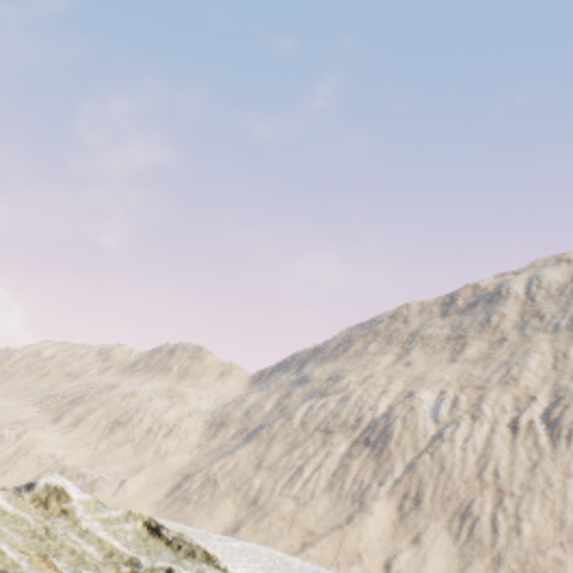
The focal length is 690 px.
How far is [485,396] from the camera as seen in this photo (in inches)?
2579

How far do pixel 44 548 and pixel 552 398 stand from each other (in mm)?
55990

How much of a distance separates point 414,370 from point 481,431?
1792 cm

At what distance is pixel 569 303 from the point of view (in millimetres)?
80436

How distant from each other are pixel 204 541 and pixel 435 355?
2680 inches

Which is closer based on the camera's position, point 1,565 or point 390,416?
point 1,565

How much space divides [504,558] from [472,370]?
27.8 meters

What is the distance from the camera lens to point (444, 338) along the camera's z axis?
84870 millimetres

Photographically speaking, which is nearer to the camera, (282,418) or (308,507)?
(308,507)

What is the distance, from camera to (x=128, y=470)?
69264mm

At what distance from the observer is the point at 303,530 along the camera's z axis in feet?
172

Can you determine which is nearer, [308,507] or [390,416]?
[308,507]

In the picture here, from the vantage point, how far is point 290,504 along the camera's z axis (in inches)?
2232

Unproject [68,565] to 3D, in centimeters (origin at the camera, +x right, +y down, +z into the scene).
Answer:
(-400, 507, 1201)

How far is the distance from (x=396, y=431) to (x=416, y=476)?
6593 mm

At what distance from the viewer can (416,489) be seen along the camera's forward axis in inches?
2164

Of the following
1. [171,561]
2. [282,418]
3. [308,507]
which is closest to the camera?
[171,561]

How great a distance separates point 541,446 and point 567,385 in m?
9.33

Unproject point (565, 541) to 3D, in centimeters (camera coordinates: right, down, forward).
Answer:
(1600, 1554, 4692)

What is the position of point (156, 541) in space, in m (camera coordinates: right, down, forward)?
(-2.85, 5.43, 14.43)

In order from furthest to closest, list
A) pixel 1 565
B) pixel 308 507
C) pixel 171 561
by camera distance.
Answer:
pixel 308 507 → pixel 171 561 → pixel 1 565

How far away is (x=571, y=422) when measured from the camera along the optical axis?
5822 centimetres

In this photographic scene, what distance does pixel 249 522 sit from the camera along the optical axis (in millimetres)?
55082
